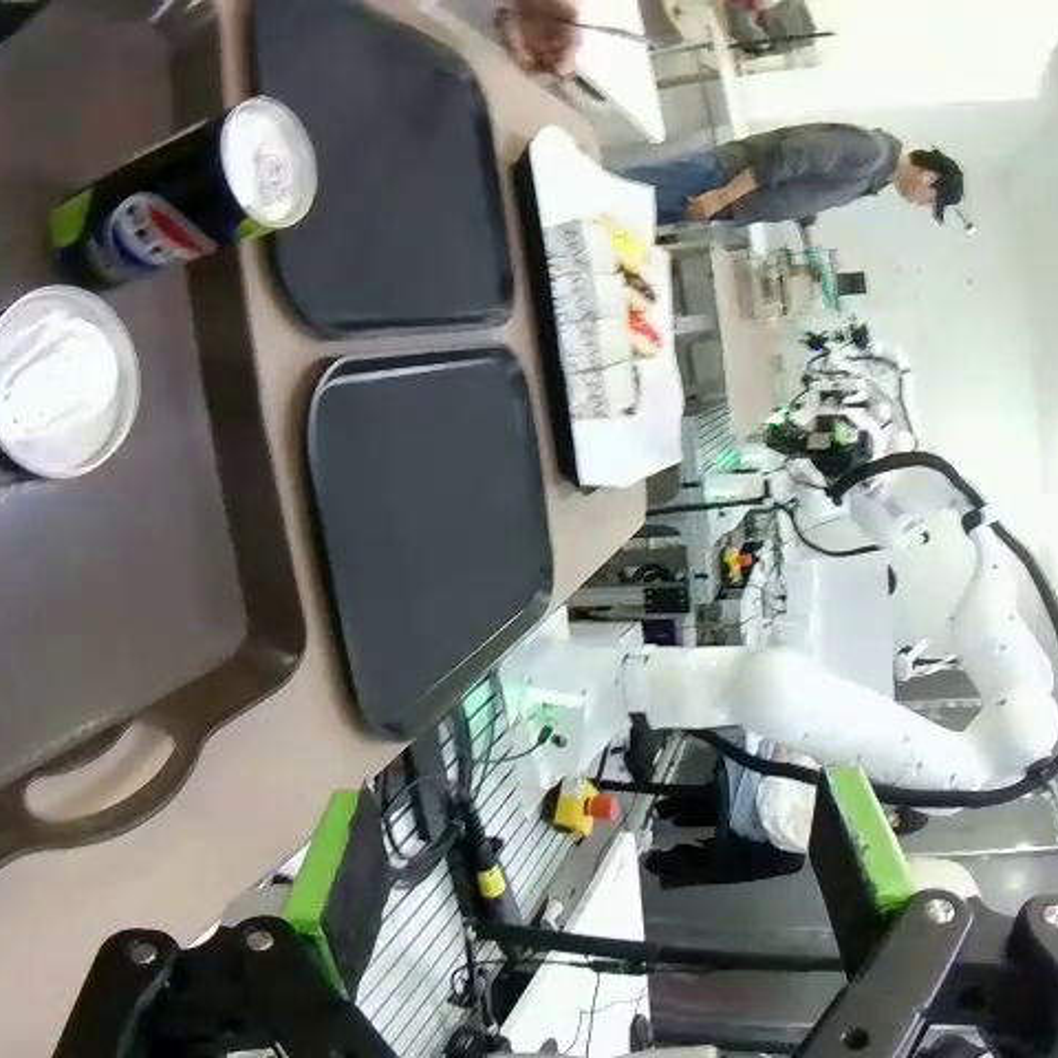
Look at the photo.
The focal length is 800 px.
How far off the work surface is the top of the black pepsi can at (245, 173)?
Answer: 120mm
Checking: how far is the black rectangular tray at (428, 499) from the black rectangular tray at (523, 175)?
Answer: 391mm
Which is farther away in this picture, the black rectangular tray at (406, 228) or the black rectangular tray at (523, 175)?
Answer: The black rectangular tray at (523, 175)
